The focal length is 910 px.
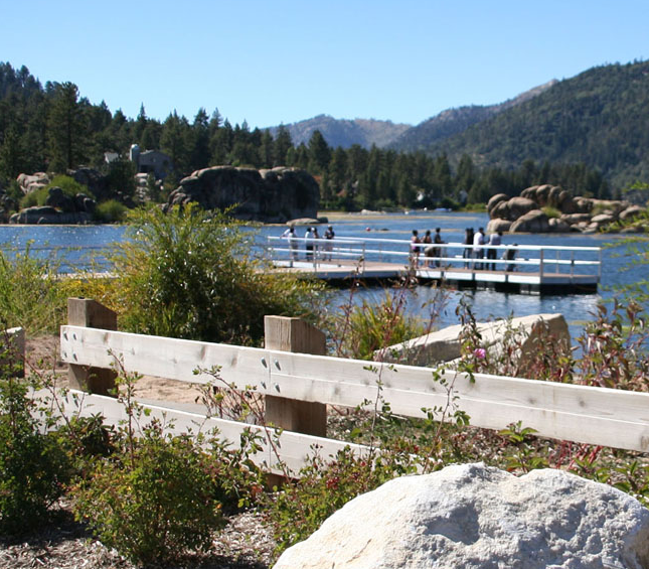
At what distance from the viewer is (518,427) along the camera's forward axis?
374cm

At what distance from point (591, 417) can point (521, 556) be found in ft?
5.61

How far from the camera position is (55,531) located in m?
4.41

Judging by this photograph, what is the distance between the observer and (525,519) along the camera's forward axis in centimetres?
216

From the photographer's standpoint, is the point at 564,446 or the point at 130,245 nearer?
the point at 564,446

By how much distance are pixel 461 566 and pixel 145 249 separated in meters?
7.81

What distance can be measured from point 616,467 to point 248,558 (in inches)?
66.4

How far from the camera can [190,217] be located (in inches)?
375

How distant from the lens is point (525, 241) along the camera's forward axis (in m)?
73.9

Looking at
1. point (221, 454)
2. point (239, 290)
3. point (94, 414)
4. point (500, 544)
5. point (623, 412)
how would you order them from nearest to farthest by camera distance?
point (500, 544) < point (623, 412) < point (221, 454) < point (94, 414) < point (239, 290)

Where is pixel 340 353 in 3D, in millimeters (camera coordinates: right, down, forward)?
(140, 609, 7912)

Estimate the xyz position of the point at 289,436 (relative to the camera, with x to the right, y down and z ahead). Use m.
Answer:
(-0.18, 0.76, 4.50)

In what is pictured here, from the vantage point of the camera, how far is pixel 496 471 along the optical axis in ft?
7.77

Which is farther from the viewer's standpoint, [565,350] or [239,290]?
[239,290]

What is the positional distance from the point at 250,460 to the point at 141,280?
5.14 metres

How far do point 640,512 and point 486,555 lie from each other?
415mm

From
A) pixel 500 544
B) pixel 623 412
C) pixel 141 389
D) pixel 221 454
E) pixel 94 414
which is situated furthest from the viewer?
pixel 141 389

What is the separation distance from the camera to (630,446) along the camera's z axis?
3.56 meters

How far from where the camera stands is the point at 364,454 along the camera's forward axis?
4.09 m

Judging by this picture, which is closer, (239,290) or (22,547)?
(22,547)

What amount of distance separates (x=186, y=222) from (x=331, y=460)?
550 centimetres

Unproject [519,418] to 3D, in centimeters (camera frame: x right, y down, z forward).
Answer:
(83, 57, 384)

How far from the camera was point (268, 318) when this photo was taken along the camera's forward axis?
15.4 ft
